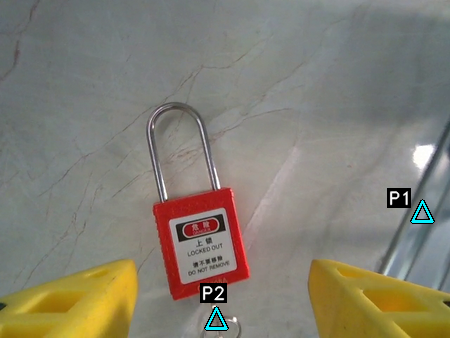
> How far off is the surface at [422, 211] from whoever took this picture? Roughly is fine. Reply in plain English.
Its depth is about 18 cm.
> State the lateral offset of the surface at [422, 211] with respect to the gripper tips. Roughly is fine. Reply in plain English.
That's 14 cm right.
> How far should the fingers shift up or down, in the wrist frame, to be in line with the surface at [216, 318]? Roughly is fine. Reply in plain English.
Looks like 7 cm down.
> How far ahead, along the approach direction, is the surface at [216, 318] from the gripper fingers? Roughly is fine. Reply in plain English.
3 cm or so.
